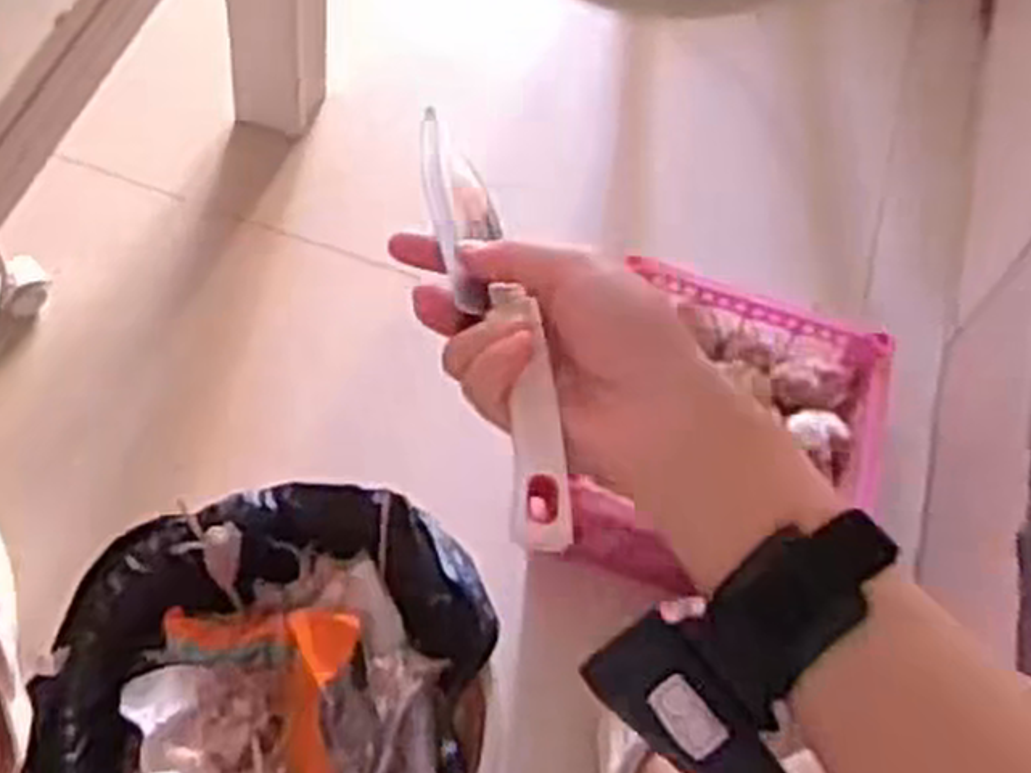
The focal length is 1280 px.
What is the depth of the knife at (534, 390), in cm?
49.3
